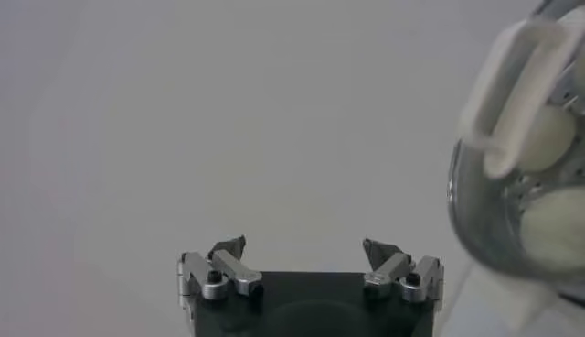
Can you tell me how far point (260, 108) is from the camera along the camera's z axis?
1.968 ft

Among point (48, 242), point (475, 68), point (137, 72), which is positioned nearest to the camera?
point (475, 68)

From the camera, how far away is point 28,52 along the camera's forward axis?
0.600 metres

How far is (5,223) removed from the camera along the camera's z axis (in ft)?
2.201

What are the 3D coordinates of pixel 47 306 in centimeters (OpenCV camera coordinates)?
(-58.7, 32.4, 71.0)

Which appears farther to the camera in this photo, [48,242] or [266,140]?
[48,242]

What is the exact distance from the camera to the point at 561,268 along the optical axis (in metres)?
0.216

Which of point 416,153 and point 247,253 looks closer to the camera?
point 416,153

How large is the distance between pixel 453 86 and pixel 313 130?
274 mm

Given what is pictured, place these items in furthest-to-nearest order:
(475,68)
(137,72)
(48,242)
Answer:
(48,242) → (137,72) → (475,68)

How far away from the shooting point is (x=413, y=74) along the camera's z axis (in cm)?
55.8

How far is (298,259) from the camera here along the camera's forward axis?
0.646 m

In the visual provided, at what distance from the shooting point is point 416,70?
55.4cm

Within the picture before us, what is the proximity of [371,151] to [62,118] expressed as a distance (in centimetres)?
64.3

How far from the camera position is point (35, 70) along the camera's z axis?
1.988ft

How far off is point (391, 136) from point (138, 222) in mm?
564

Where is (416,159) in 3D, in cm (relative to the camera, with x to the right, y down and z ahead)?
(24.3, -2.0, 59.7)

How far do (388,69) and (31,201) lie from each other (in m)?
0.807

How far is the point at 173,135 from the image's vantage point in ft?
2.027

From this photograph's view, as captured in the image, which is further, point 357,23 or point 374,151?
point 374,151

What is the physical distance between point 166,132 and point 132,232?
0.236m

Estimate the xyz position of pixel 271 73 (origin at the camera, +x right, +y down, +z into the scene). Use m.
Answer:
(-0.045, -0.187, 0.586)

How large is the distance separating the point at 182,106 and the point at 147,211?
238 mm
